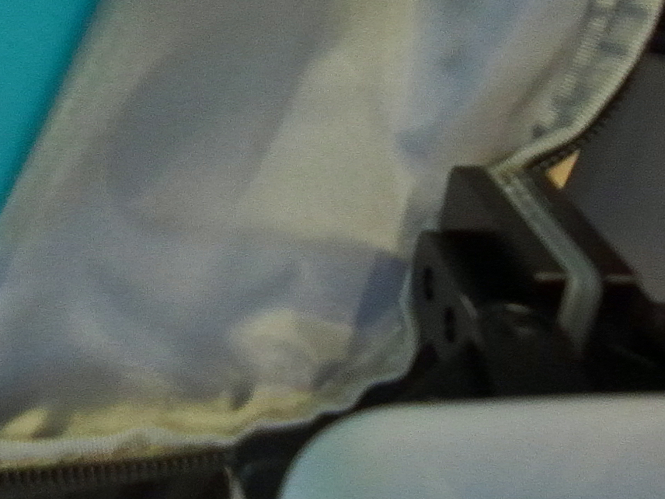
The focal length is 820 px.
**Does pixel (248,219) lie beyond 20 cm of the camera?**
No.

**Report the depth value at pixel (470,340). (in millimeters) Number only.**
127

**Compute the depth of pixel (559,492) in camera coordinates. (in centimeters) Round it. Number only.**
8

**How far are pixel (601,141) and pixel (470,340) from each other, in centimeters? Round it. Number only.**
66

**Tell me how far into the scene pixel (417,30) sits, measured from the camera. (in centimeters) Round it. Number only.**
17

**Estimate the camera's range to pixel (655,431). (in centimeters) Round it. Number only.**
10

